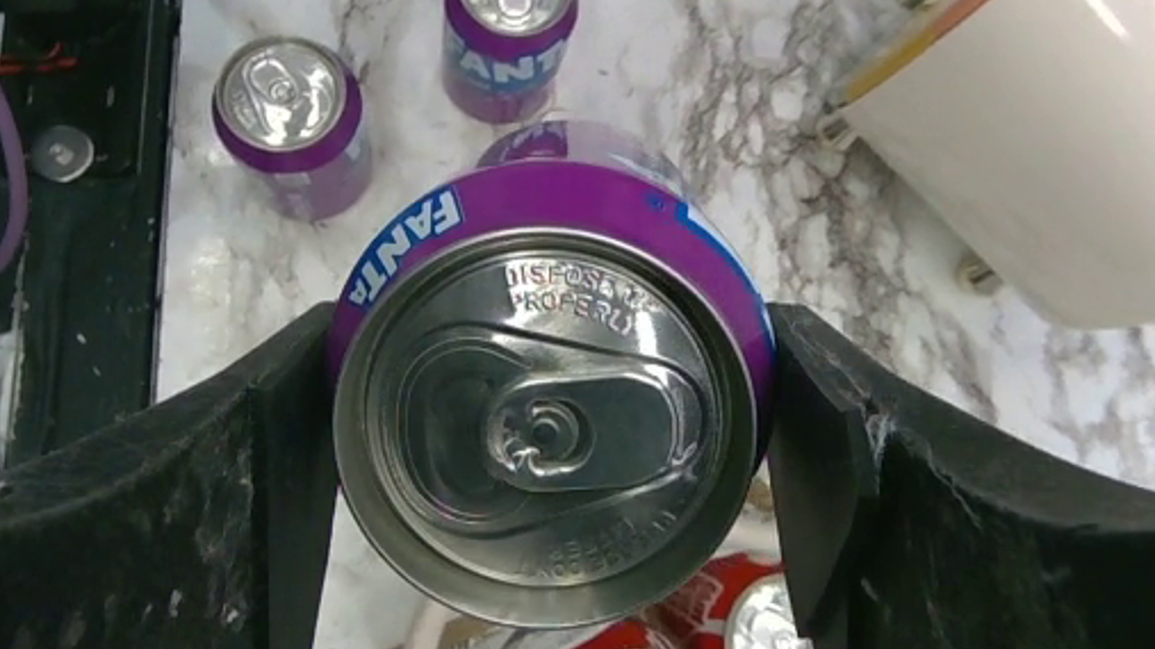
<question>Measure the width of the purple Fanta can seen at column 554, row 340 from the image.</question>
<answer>60 millimeters</answer>
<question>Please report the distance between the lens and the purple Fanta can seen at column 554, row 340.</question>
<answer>113 millimeters</answer>
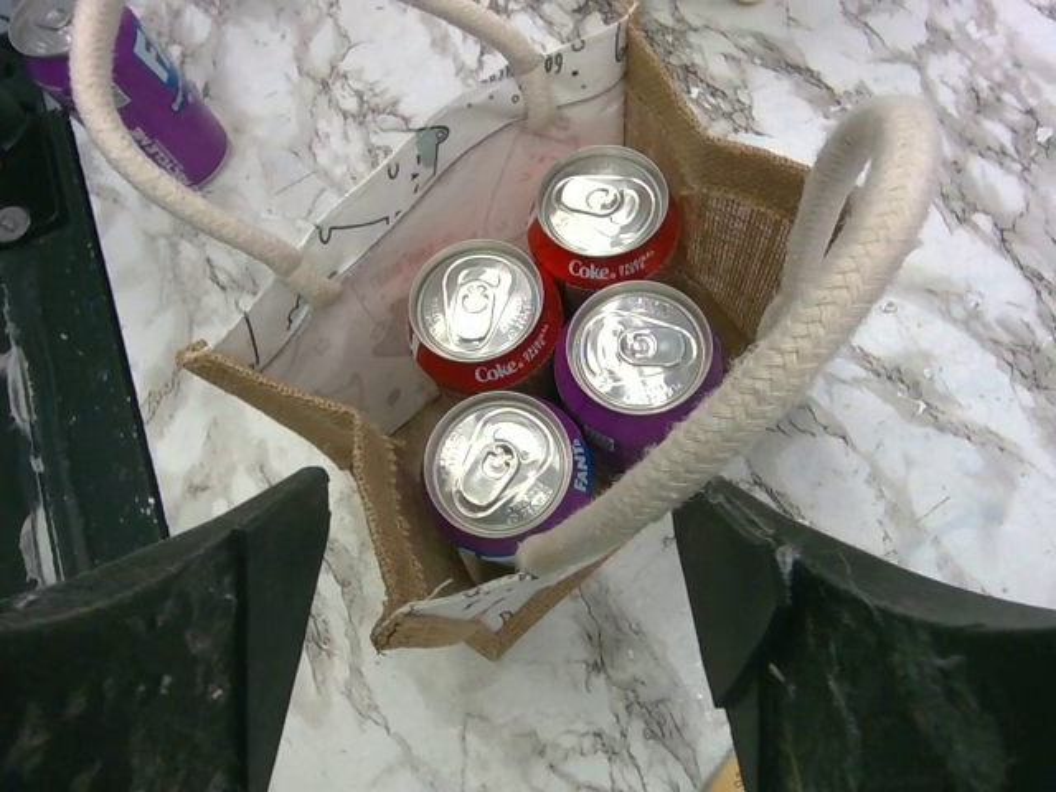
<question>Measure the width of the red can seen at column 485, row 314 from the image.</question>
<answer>60 millimeters</answer>
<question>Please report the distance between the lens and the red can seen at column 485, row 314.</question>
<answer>253 millimeters</answer>
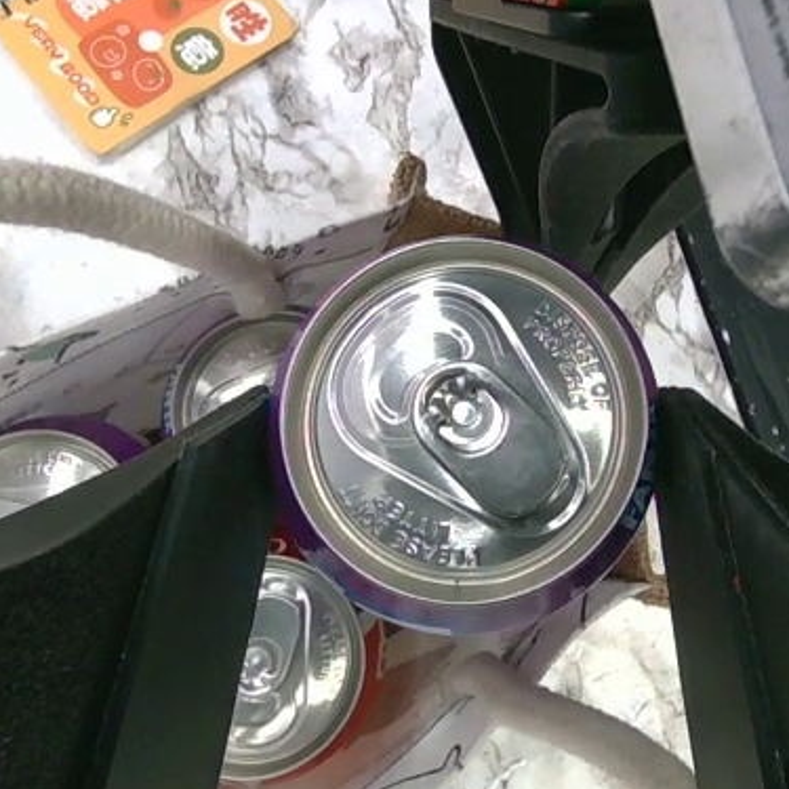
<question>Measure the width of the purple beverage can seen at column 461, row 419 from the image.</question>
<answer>55 millimeters</answer>
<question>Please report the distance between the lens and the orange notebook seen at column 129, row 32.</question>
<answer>353 millimeters</answer>
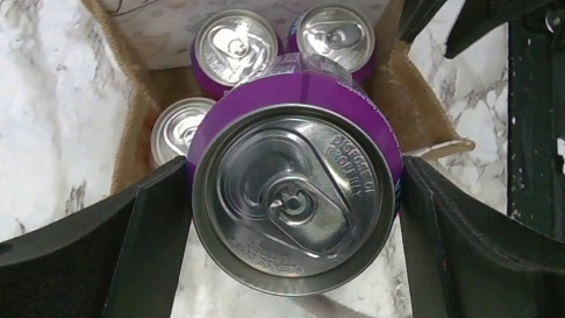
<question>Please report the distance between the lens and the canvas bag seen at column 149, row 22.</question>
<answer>305 millimeters</answer>
